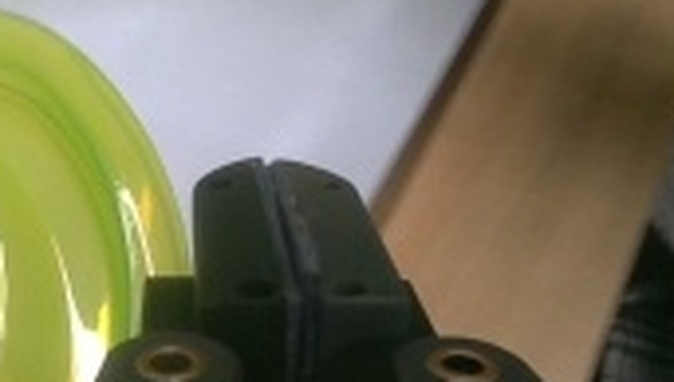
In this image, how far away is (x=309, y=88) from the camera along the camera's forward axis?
0.689 ft

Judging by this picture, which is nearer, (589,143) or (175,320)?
(175,320)

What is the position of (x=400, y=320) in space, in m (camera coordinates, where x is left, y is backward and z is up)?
(-0.006, -0.087, -0.013)

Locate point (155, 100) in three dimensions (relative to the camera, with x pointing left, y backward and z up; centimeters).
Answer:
(4.2, -19.6, 2.1)

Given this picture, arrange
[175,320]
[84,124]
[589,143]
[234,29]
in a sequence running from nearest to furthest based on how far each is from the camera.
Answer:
[175,320]
[84,124]
[234,29]
[589,143]

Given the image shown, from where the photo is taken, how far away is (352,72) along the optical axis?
0.709 ft

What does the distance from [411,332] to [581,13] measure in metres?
0.210

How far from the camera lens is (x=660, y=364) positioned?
0.944 ft

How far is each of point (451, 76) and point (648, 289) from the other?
0.107 m

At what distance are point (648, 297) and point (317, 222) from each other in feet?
0.711

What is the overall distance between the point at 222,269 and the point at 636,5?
22.7cm

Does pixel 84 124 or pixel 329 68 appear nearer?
pixel 84 124

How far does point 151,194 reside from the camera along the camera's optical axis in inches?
6.89

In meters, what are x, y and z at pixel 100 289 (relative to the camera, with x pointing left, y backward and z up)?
(0.047, -0.163, -0.019)

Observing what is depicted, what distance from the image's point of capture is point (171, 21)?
21.0 centimetres

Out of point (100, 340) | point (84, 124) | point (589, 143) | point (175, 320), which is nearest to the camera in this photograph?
point (175, 320)

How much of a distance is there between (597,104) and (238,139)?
112 mm

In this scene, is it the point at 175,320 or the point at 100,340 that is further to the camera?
the point at 100,340

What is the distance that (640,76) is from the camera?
0.267 m

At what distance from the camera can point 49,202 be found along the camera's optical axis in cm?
17.1

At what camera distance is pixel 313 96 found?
0.684 feet

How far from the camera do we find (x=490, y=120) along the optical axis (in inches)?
9.48
